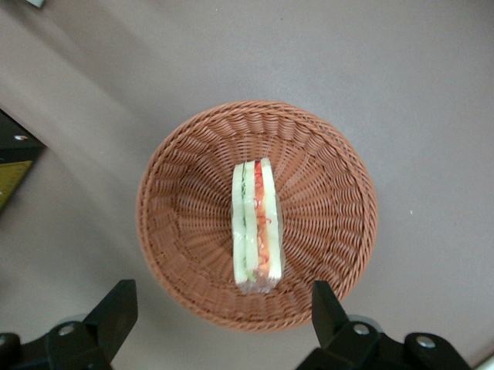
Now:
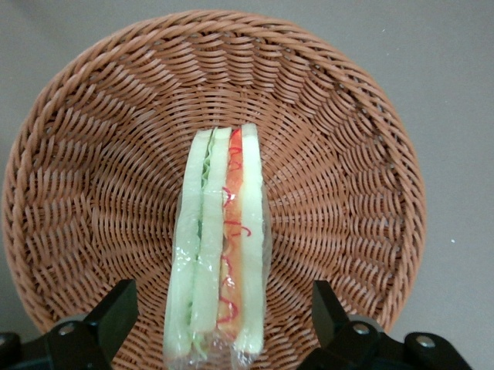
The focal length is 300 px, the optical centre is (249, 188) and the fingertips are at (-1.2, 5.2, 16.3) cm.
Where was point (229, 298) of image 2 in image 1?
[263, 254]
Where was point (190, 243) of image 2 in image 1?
[240, 229]
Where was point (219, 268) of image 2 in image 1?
[257, 240]
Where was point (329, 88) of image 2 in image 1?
[309, 132]
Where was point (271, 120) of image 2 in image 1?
[278, 152]
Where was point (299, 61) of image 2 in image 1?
[288, 121]
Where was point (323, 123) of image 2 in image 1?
[311, 150]
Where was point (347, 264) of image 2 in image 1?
[338, 234]
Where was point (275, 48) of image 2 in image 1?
[274, 116]
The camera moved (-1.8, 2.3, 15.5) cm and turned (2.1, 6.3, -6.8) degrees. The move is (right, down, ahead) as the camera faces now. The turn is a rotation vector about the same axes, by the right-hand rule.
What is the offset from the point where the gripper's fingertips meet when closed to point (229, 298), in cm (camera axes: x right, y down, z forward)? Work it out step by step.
In image 1: (263, 254)
Lens distortion: small
With the camera's turn undone = (263, 254) rotated by (-2.1, -6.3, 6.8) degrees = (221, 265)
Shift in y = 265 - 298 = -33 px
Pixels from centre = 265 - 188 = 77 px
Depth = (focal length * move down - pixels from centre * move ahead) / shift = (300 * 2.3 - 77 * 15.5) / (-33) = (690 - 1193.5) / (-33) = -503.5 / (-33) = 15.3 cm
Right of the camera = (x - centre x) * depth / focal length = (229 - 249) * 15.3 / 300 = -1.0 cm
Down from the camera = (y - centre y) * depth / focal length = (298 - 188) * 15.3 / 300 = 5.6 cm
Offset = (right, down, depth) - fingertips = (-1.0, 5.6, 15.3) - (-1.2, 5.2, 16.3) = (0.2, 0.4, -1.0) cm
Would closing now pinch that exact spot? yes
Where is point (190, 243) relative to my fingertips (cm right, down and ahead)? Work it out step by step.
In image 1: (240, 229)
Lens distortion: small, but the point shifts too little to triangulate reliably
Depth: about 16.5 cm
Right of the camera = (x - centre x) * depth / focal length = (190 - 249) * 16.5 / 300 = -3.2 cm
Down from the camera = (y - centre y) * depth / focal length = (243 - 188) * 16.5 / 300 = 3.0 cm
Offset = (right, down, depth) - fingertips = (-3.2, 3.0, 16.5) - (-1.2, 5.2, 16.3) = (-2.0, -2.2, 0.2) cm
Would closing now pinch that exact spot? no
